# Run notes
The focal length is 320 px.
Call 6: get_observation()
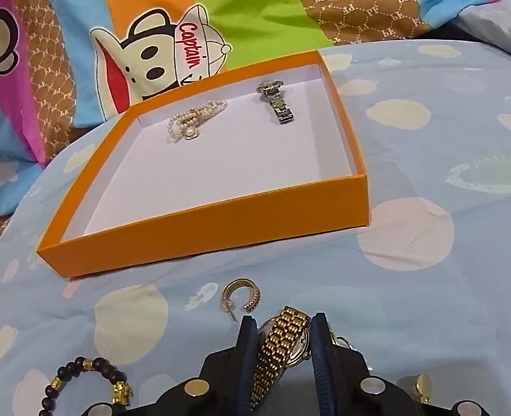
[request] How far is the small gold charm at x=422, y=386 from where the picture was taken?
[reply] Approximately 3.5 inches
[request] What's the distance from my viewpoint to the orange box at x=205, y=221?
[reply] Approximately 6.0 inches
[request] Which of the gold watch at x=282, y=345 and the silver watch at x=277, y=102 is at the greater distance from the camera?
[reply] The silver watch
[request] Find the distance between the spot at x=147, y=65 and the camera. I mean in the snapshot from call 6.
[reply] Approximately 16.4 inches
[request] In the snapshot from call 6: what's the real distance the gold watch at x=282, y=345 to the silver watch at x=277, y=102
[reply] Approximately 8.0 inches
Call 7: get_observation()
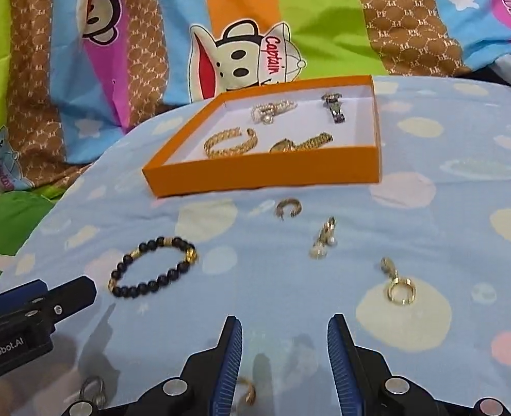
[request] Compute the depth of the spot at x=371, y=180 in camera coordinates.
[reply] Approximately 8.9 inches
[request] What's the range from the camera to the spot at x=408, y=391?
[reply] Approximately 2.5 inches
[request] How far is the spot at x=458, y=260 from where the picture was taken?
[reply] Approximately 6.1 inches
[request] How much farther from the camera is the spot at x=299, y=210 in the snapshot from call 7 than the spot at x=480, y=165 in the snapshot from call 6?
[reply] 2.7 inches
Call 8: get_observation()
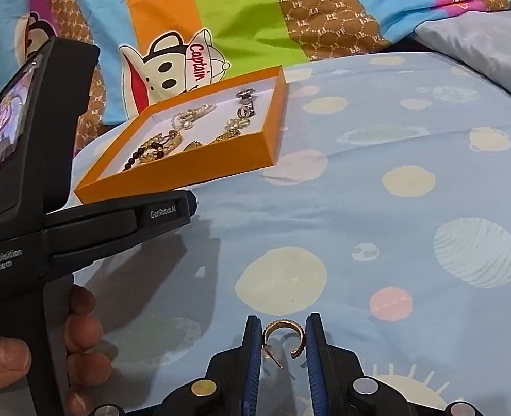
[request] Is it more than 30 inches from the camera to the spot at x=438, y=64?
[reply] No
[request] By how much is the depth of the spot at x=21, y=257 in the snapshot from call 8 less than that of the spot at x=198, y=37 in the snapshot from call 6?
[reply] 13.7 inches
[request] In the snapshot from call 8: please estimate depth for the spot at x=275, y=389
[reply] Approximately 4.7 inches
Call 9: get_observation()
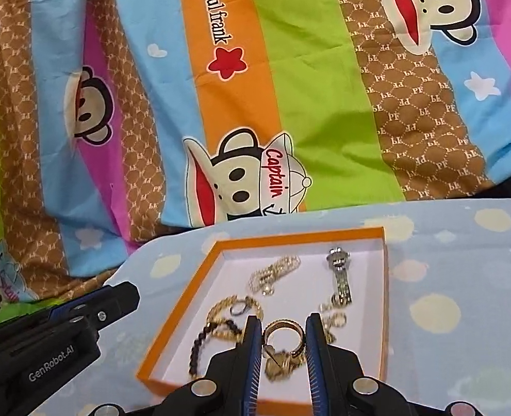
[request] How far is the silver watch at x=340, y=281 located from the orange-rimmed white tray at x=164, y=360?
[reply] Approximately 7.6 inches
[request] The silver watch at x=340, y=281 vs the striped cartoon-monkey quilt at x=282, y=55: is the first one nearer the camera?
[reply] Yes
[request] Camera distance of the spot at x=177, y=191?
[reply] Approximately 22.7 inches
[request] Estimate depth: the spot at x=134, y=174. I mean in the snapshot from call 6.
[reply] Approximately 10.5 inches
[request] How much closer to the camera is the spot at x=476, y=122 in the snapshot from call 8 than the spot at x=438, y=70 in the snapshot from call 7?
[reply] 8.3 inches
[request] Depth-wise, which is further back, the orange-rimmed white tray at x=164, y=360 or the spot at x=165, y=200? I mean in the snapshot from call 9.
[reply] The spot at x=165, y=200
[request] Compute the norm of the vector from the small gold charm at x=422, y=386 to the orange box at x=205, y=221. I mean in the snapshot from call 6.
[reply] Approximately 4.7 inches
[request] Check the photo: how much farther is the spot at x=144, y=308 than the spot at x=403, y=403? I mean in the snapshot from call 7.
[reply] Approximately 5.2 inches
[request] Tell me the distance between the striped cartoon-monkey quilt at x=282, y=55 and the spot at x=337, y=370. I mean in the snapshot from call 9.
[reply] Approximately 21.0 inches
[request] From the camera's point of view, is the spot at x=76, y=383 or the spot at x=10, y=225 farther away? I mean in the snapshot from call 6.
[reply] The spot at x=10, y=225
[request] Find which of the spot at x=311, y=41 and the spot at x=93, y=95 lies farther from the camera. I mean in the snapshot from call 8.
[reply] The spot at x=93, y=95
